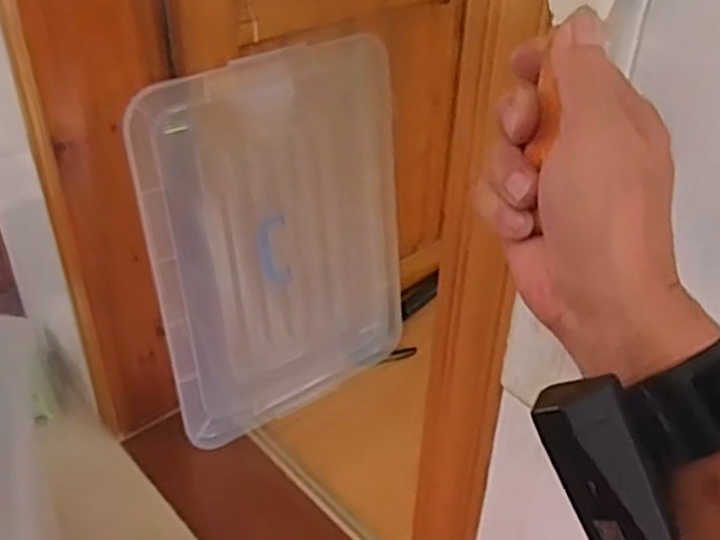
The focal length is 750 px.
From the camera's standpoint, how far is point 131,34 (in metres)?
1.124

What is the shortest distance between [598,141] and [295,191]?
116.6 cm

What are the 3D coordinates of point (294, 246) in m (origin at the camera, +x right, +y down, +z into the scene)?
(-0.129, -0.047, 1.476)

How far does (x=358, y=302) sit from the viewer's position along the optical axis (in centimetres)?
163.3

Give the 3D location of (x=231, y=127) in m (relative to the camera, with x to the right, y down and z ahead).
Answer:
(-0.217, -0.241, 1.280)

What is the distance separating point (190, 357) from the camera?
1405mm

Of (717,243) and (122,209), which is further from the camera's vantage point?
(122,209)

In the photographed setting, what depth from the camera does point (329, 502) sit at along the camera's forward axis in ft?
4.544

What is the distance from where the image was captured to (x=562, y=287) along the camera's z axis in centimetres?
31.6

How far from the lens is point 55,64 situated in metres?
1.074

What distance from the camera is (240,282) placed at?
1427 mm

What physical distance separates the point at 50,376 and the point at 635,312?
57.80 inches

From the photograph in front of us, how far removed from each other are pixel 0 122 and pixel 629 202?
1389 millimetres

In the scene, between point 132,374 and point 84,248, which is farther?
point 132,374

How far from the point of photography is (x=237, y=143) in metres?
1.303

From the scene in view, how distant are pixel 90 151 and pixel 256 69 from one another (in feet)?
0.997

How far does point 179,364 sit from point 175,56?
21.77 inches

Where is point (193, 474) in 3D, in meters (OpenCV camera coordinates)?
(-0.317, 0.390, 1.442)

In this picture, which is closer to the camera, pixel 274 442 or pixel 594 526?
pixel 594 526

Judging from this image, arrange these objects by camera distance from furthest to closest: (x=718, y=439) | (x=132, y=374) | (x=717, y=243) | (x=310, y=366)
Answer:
(x=310, y=366)
(x=132, y=374)
(x=717, y=243)
(x=718, y=439)

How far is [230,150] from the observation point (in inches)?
51.14

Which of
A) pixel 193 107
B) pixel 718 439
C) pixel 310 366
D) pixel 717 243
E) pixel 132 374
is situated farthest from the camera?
pixel 310 366

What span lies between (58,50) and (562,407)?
3.277 feet
